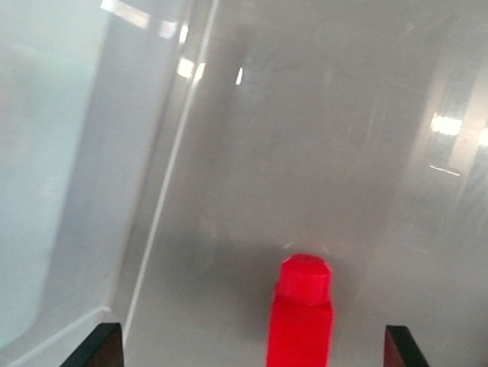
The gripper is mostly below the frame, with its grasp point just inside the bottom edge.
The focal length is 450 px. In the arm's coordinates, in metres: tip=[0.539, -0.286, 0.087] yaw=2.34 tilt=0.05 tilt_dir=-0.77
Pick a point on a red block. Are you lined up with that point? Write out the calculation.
Red block: at (302, 313)
Spot straight below the gripper: (271, 278)
Gap right in the image ~ 0.018 m
Gap up in the image ~ -0.007 m
Image right, in the arm's axes = (cos(yaw), sin(yaw)) = (cos(2.34), sin(2.34)) = (-0.696, 0.718)
Image up, in the arm's axes = (-sin(yaw), cos(yaw)) = (-0.718, -0.696)
Move = gap right * image right + gap up * image up = 0.018 * (-0.696, 0.718) + (-0.007) * (-0.718, -0.696) = (-0.008, 0.018) m
Goal = tip + move = (0.539, -0.286) + (-0.008, 0.018) = (0.531, -0.268) m
Distance to move = sqrt((-0.008)**2 + 0.018**2) = 0.01970 m
Lined up (within 0.02 m)? 0.01970 < 0.02, so yes
